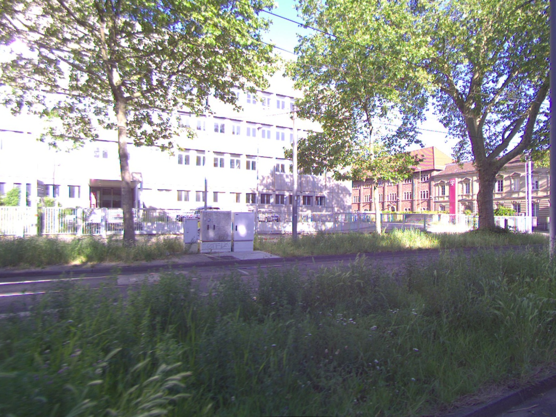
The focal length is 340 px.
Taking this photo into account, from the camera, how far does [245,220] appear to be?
44.5 feet

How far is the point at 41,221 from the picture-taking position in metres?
25.0

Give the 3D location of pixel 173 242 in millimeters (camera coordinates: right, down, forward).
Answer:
(-3751, 1181, 12567)

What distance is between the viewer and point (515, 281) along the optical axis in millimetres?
4933

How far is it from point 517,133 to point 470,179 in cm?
4334

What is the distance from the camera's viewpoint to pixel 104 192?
46.0 meters

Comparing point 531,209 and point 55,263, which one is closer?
point 55,263

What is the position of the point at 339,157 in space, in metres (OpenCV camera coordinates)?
(3.40, -2.70, 18.58)

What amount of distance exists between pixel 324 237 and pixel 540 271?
959 centimetres

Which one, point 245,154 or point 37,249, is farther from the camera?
point 245,154

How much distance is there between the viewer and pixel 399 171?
18.1 meters

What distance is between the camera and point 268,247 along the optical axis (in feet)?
43.8

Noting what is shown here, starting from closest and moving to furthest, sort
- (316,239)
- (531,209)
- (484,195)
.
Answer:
(316,239) → (484,195) → (531,209)

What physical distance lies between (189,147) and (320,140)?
3211 centimetres

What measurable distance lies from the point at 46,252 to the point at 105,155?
1389 inches

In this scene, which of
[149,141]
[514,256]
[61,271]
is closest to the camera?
[514,256]

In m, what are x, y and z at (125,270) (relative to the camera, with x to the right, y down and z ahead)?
(-4.06, 1.59, 9.41)

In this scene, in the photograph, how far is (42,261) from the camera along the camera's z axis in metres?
9.86

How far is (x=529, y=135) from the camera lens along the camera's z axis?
23192 mm

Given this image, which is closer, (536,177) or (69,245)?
(69,245)

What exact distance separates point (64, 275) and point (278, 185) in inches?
1708

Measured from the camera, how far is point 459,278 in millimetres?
5747

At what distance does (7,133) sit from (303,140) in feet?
118
